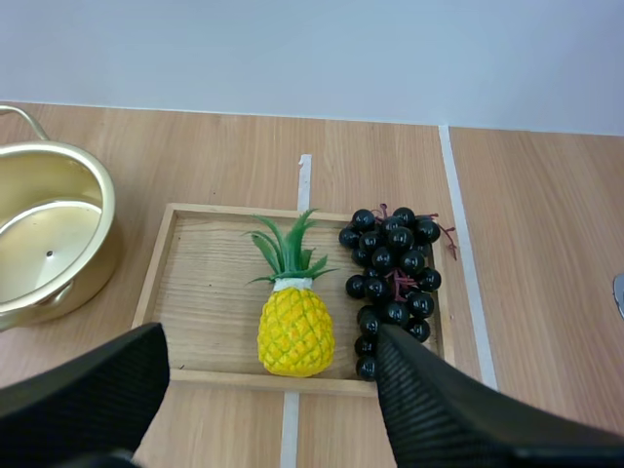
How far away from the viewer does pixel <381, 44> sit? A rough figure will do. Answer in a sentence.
Pixel <381, 44> sits about 37 cm away.
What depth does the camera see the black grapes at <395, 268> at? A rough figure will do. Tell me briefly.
31 cm from the camera.
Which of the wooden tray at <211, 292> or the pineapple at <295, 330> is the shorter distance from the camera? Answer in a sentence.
The pineapple is nearer the lens.
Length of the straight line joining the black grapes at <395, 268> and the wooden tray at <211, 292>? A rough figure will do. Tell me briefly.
Approximately 16 cm.
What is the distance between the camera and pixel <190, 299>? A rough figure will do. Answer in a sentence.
It's 33 cm away.
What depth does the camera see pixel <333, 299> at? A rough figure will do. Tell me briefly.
Estimated at 34 cm.
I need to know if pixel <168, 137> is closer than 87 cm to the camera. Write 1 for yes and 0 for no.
1
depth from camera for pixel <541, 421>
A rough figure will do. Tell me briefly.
Around 6 cm.
